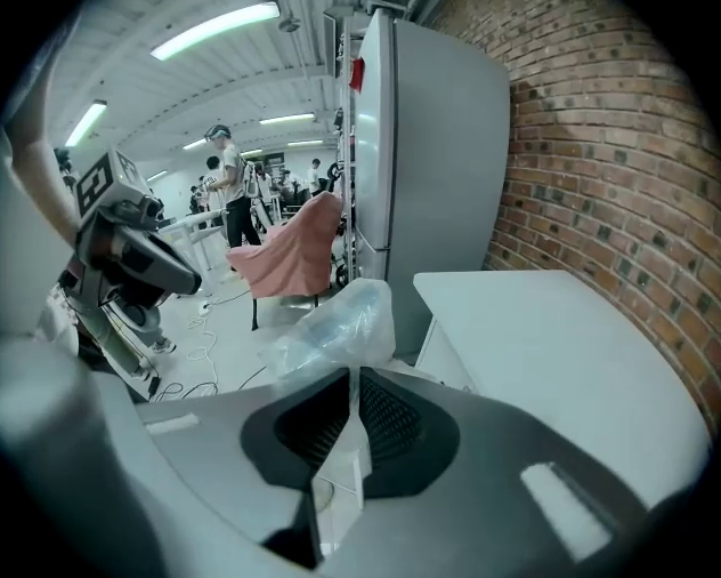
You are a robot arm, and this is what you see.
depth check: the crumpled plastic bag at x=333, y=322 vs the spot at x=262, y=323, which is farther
The spot at x=262, y=323 sits farther back.
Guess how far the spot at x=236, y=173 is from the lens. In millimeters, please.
Maybe 1373 mm.
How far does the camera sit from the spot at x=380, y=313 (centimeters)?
The spot at x=380, y=313 sits about 11.4 cm away.
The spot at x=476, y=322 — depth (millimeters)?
Roughly 220 mm from the viewpoint.
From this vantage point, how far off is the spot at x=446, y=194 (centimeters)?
The spot at x=446, y=194 sits about 53.6 cm away.
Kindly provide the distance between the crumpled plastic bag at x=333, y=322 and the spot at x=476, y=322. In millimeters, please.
Estimated: 214 mm.
